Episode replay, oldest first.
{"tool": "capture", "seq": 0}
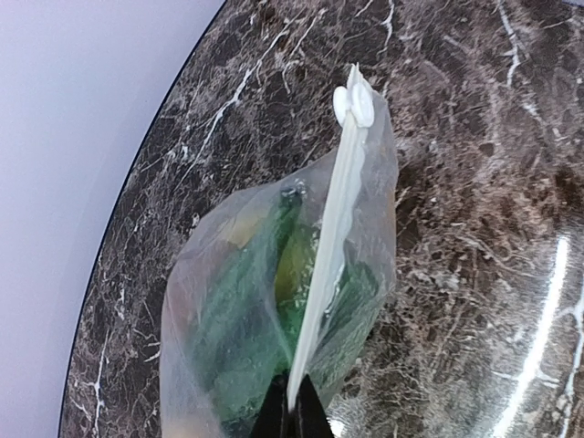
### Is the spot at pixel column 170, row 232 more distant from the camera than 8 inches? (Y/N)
Y

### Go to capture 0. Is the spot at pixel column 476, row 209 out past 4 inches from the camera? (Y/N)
Y

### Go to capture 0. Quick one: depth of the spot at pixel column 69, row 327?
Around 16.6 inches.

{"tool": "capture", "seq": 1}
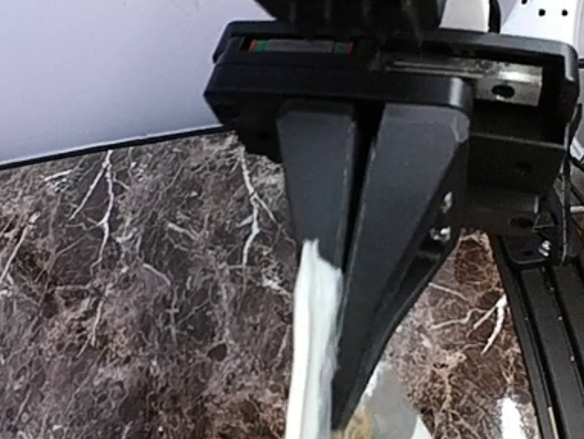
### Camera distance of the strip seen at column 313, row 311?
Somewhere near 4.5 inches.

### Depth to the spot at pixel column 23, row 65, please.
Roughly 24.5 inches from the viewpoint.

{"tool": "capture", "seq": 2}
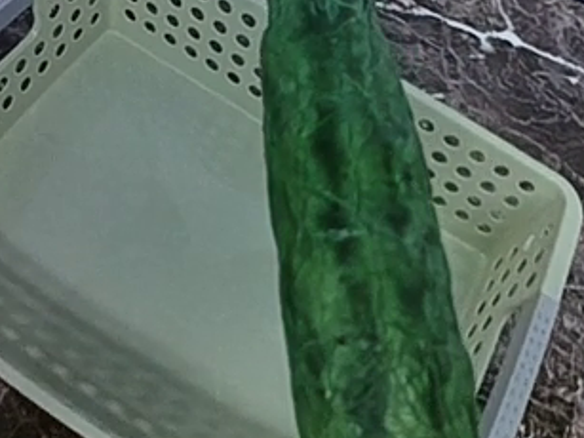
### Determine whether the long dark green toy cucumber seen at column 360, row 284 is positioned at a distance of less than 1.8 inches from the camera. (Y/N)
N

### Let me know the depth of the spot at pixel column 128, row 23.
14.5 inches, roughly.

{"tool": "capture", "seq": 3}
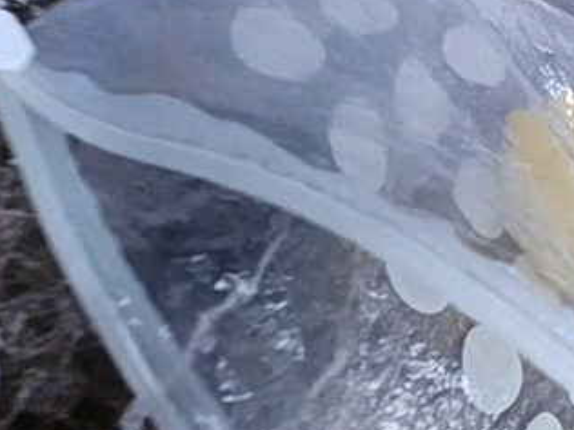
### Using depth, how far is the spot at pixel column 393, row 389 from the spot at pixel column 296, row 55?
Roughly 3.9 inches.

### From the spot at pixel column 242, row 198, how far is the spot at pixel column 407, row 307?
That's roughly 2.4 inches.

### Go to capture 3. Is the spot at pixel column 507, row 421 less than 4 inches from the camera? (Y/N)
N

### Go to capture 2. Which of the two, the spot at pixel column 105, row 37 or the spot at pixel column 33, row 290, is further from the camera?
My answer is the spot at pixel column 105, row 37.

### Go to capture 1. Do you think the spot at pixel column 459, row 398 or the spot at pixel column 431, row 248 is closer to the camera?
The spot at pixel column 431, row 248, I think.

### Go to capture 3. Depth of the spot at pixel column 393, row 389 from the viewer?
That's 6.6 inches.

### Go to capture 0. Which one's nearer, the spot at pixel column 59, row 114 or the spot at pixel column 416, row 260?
Closer: the spot at pixel column 416, row 260

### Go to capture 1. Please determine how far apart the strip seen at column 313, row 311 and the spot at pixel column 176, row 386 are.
About 12.8 inches.

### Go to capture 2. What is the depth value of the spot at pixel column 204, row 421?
11.8 inches, roughly.

